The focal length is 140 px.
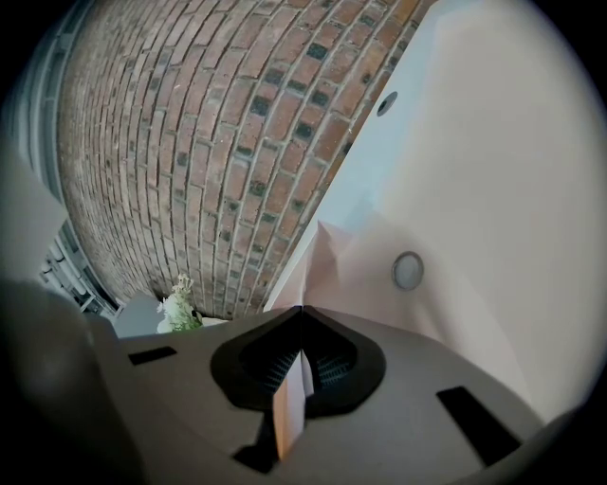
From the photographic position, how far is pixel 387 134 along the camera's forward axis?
0.172 metres

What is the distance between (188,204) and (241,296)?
0.473 metres

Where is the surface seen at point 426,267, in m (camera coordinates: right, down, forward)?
(0.084, 0.020, 0.079)

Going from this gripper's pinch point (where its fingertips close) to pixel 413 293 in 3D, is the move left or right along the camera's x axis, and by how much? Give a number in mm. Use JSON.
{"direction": "right", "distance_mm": 83}

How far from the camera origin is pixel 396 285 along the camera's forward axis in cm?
9.7

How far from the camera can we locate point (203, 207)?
38.2cm

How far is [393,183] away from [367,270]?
0.327 ft

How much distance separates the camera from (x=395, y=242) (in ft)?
0.374

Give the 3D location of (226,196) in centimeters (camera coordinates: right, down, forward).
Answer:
(-22.1, -11.8, 36.9)

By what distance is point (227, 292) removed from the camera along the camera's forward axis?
2.001 ft

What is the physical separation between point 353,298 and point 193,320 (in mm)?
419

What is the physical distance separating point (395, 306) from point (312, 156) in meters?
0.347

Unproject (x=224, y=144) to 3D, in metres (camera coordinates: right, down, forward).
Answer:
(-0.199, -0.235, 0.293)

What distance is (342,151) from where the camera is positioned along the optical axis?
1.037 feet

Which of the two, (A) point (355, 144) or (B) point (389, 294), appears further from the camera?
(A) point (355, 144)

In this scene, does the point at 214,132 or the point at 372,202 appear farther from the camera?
the point at 214,132

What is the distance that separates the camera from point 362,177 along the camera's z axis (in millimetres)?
210

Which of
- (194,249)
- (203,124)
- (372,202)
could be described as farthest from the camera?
(194,249)

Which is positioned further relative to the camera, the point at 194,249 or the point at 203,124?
the point at 194,249

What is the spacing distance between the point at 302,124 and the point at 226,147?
0.195 meters

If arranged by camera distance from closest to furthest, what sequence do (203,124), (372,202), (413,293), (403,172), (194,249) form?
(413,293) → (403,172) → (372,202) → (203,124) → (194,249)

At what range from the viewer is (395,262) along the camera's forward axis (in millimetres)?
107

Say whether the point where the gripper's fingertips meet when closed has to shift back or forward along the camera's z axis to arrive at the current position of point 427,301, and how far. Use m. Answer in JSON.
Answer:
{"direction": "back", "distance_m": 0.036}

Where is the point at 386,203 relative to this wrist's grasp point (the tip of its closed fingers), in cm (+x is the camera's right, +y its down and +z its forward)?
(9.7, -9.1, 3.4)

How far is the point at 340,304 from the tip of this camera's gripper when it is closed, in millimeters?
72

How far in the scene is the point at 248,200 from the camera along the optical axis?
1.245 ft

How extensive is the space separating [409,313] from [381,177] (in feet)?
0.509
